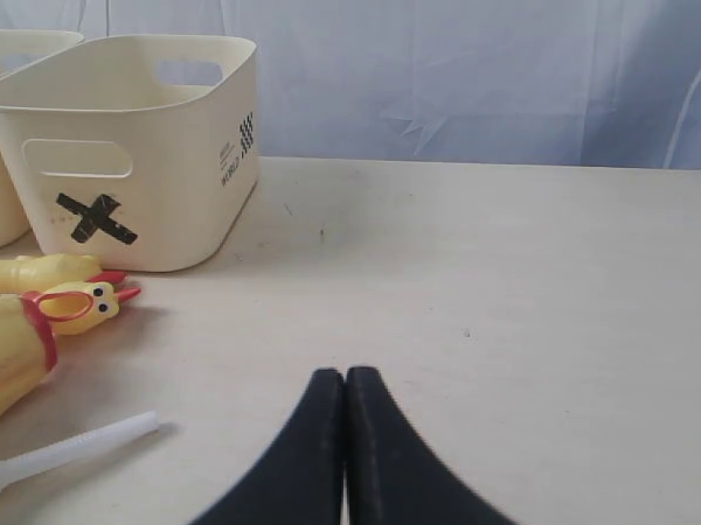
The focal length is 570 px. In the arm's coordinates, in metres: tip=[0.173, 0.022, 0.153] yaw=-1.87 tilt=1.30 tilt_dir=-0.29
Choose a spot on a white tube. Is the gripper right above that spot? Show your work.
White tube: at (73, 448)
Spot straight below the gripper: below the picture
Error right in the picture ≈ -0.148 m
Error up in the picture ≈ 0.119 m
Picture right, in the arm's axes = (cos(yaw), sin(yaw)) = (cos(-1.87), sin(-1.87)) = (-0.295, -0.956)
Picture up, in the arm's axes = (-sin(yaw), cos(yaw)) = (0.956, -0.295)
Move = error right · picture right + error up · picture up = -0.148 · (-0.295, -0.956) + 0.119 · (0.956, -0.295) = (0.157, 0.106) m
New position = tip + move = (0.173, 0.022) + (0.157, 0.106) = (0.330, 0.128) m
Distance to move = √(0.157² + 0.106²) = 0.189 m
Lined up (within 0.02 m)? 0.189 ≥ 0.02, so no
